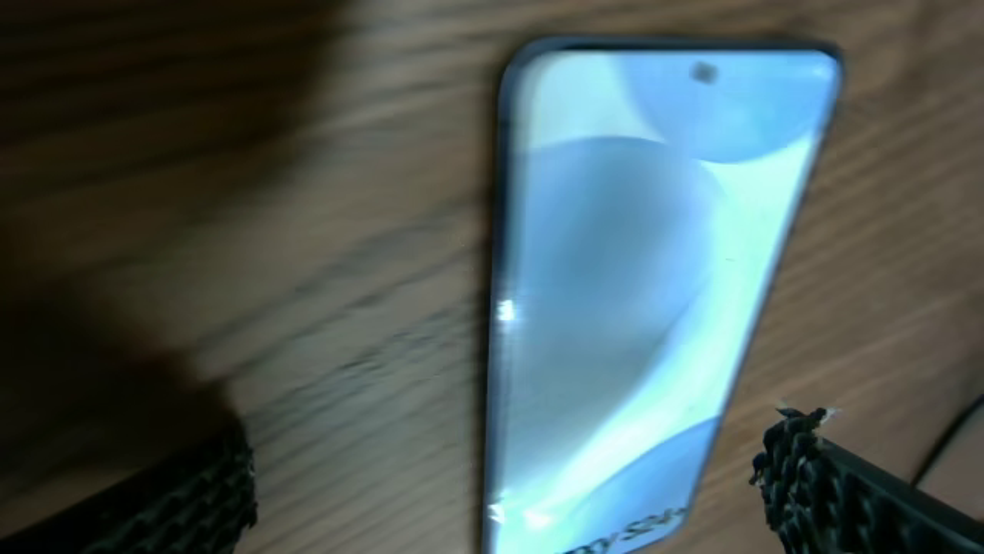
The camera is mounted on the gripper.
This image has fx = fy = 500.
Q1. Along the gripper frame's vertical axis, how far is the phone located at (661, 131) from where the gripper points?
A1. Up 2.2 inches

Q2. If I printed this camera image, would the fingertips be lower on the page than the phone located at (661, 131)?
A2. Yes

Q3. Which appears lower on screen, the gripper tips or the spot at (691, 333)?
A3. The gripper tips

